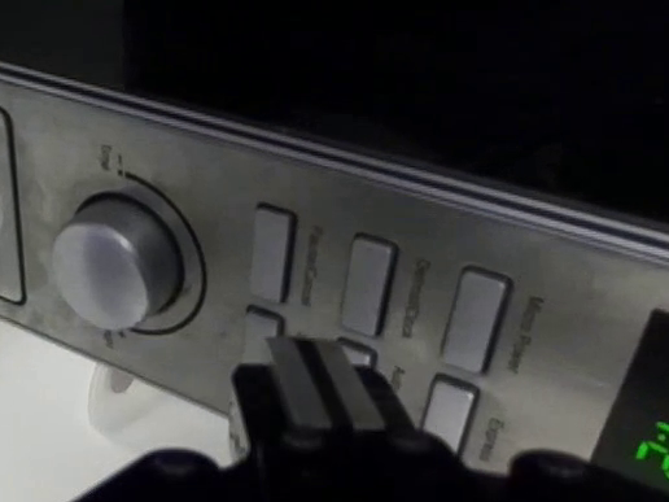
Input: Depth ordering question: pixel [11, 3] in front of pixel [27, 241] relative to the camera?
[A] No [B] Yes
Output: [B] Yes
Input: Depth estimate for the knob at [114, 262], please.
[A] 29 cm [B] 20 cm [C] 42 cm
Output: [B] 20 cm
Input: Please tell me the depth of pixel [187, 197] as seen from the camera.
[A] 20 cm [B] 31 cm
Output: [A] 20 cm
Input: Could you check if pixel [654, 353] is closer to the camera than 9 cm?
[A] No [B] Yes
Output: [A] No
